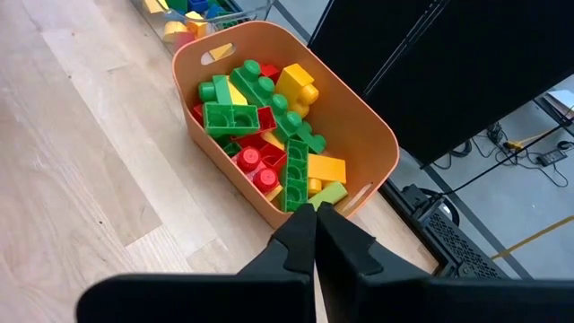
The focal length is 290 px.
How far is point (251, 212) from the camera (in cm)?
39.8
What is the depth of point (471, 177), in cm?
182.8
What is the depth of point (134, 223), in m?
0.347
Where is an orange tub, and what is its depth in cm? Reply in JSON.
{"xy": [342, 117], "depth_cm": 41.8}
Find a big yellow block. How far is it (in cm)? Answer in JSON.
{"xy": [327, 170], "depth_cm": 42.5}
